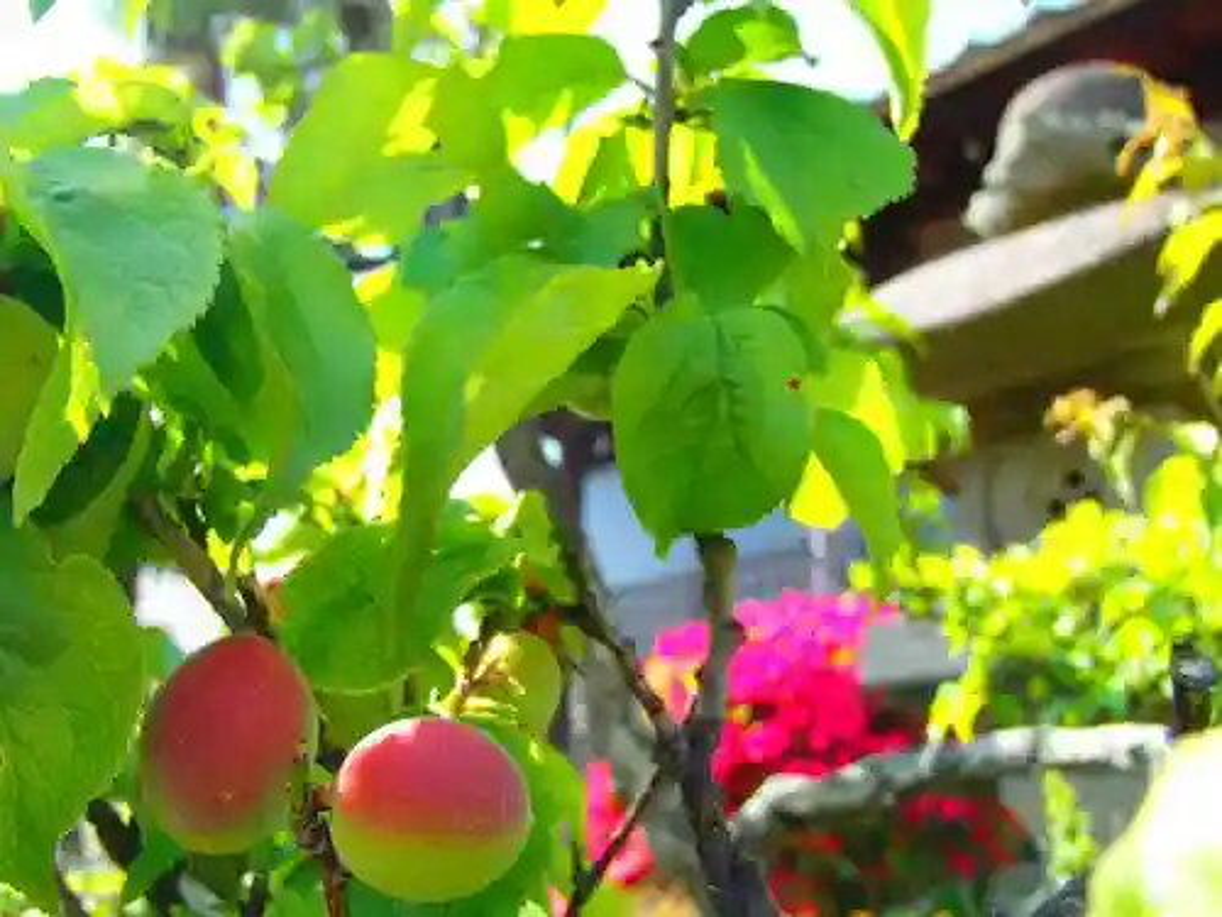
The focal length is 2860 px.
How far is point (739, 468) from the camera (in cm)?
55.6
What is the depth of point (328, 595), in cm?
59.9
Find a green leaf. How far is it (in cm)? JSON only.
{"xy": [490, 380], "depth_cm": 53.0}
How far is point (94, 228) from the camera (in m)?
0.485
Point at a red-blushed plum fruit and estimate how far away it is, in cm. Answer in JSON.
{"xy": [226, 744], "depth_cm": 57.3}
